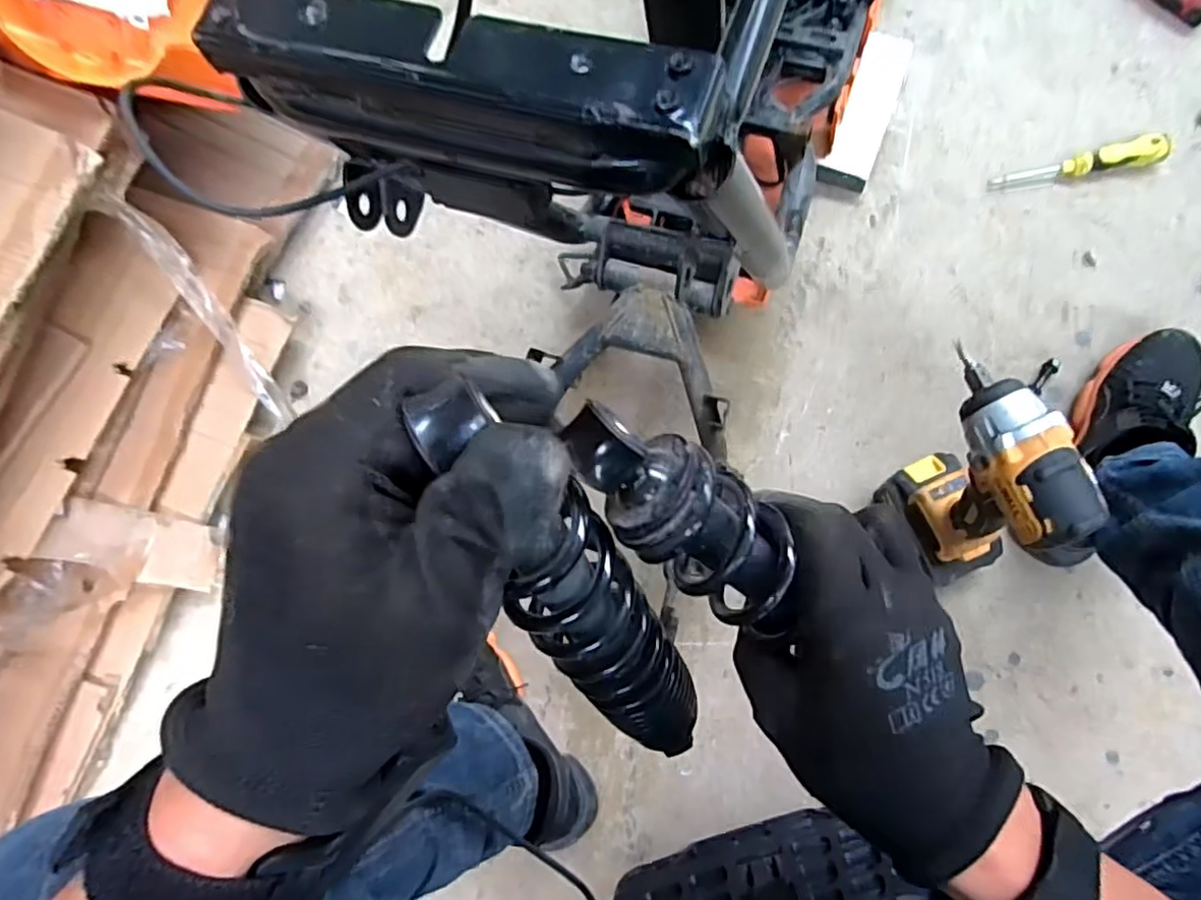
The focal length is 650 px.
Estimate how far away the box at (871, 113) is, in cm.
75.9
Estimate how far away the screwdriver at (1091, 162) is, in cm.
74.9
